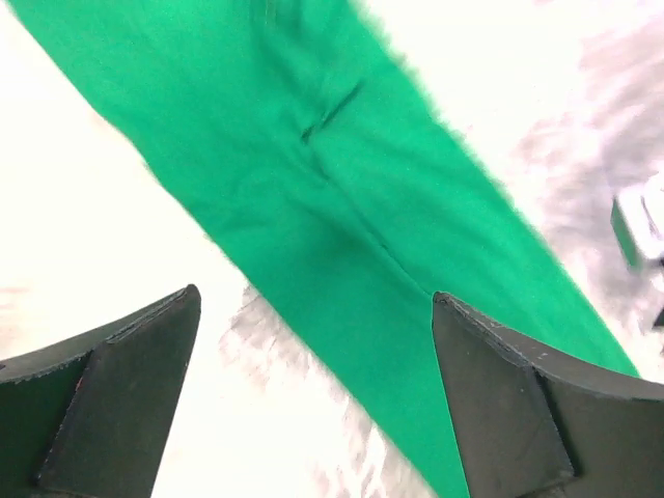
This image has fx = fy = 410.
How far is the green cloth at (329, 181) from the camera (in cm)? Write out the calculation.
Actual span ≈ 21.5 cm
Endpoints: (237, 264), (423, 98)
Span in pixels = sqrt((423 - 237)^2 + (264 - 98)^2) = 249 px
Depth = focal length * actual span / span in pixels = 410 * 21.5 / 249 = 35.4 cm
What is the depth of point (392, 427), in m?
0.322
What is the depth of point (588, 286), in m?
0.367
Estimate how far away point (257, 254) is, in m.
0.319
